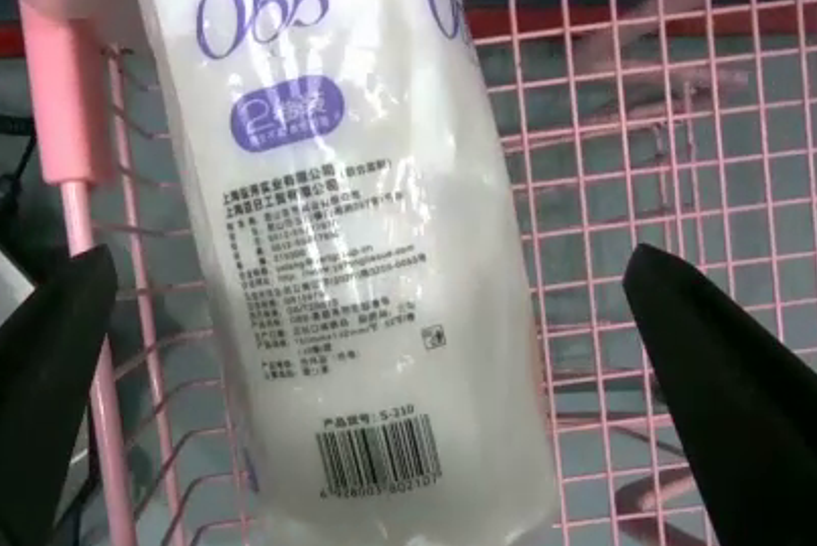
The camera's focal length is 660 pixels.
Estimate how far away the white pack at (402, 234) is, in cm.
16.5
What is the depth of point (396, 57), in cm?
15.1
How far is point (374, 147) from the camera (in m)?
0.151
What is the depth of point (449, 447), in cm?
15.5
